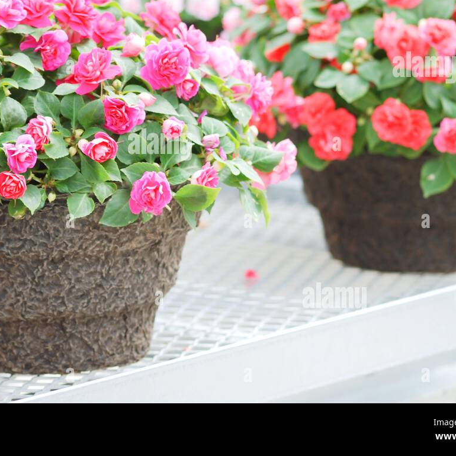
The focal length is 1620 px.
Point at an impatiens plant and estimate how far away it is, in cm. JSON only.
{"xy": [75, 105], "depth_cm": 144.1}
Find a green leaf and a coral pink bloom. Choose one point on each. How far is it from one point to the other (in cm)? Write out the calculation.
Green leaf: pixel (196, 197), depth ≈ 143.6 cm
Coral pink bloom: pixel (93, 70), depth ≈ 142.9 cm
Gap across the image ≈ 14.5 cm
Depth gap = 143.6 - 142.9 = 0.7 cm
Distance = √(gap across the image² + depth gap²) = √(14.5² + 0.7²) = 14.5 cm
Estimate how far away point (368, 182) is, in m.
1.831
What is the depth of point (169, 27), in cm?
154.8
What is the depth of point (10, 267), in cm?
145.7
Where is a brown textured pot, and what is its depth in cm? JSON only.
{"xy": [49, 289], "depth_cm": 146.6}
